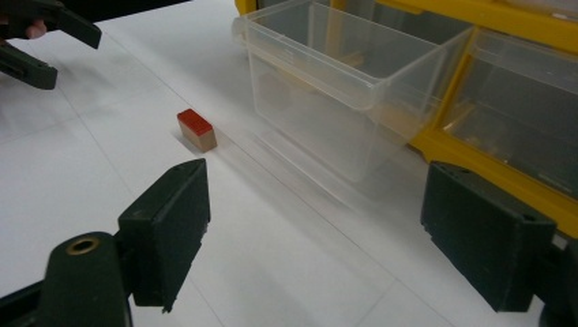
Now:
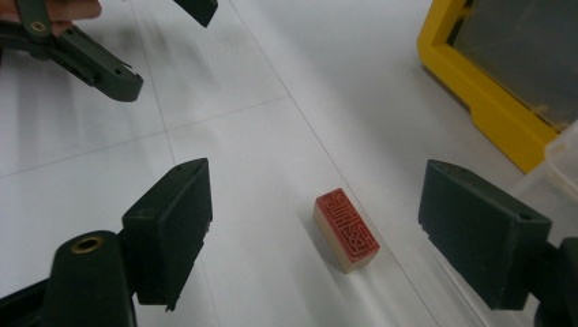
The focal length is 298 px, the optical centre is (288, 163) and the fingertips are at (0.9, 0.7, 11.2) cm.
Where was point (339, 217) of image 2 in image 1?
[189, 119]
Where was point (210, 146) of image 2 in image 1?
[114, 117]
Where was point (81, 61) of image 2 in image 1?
[13, 62]
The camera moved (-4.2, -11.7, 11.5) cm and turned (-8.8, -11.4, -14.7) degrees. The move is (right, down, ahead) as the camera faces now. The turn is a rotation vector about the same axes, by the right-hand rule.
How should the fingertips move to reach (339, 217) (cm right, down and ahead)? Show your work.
In image 1: (189, 119)
Lens distortion: small
With the camera's turn undone = (189, 119) rotated by (8.8, 11.4, 14.7) degrees = (268, 57)
Disparity in y = 57 - 217 = -160 px
Pixels from centre = 57 - 163 = -106 px
Depth = (focal length * move down - pixels from centre * move ahead) / disparity = (298 * (-11.7) - (-106) * 11.5) / (-160) = (-3486.6 - (-1219)) / (-160) = -2267.6 / (-160) = 14.2 cm
Right of the camera = (x - centre x) * depth / focal length = (339 - 288) * 14.2 / 298 = 2.4 cm
Down from the camera = (y - centre y) * depth / focal length = (217 - 163) * 14.2 / 298 = 2.6 cm
Offset = (right, down, depth) - fingertips = (2.4, 2.6, 14.2) - (0.9, 0.7, 11.2) = (1.5, 1.9, 3.0) cm
Between the fingers? no
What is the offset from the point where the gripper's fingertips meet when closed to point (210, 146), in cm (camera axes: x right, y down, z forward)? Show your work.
In image 1: (114, 117)
Lens distortion: small
With the camera's turn undone = (114, 117) rotated by (8.8, 11.4, 14.7) degrees = (202, 41)
Disparity in y = 41 - 146 = -105 px
Pixels from centre = 41 - 163 = -122 px
Depth = (focal length * move down - pixels from centre * move ahead) / disparity = (298 * (-11.7) - (-122) * 11.5) / (-105) = (-3486.6 - (-1403)) / (-105) = -2083.6 / (-105) = 19.8 cm
Right of the camera = (x - centre x) * depth / focal length = (210 - 288) * 19.8 / 298 = -5.2 cm
Down from the camera = (y - centre y) * depth / focal length = (146 - 163) * 19.8 / 298 = -1.1 cm
Offset = (right, down, depth) - fingertips = (-5.2, -1.1, 19.8) - (0.9, 0.7, 11.2) = (-6.1, -1.8, 8.6) cm
Between the fingers? no
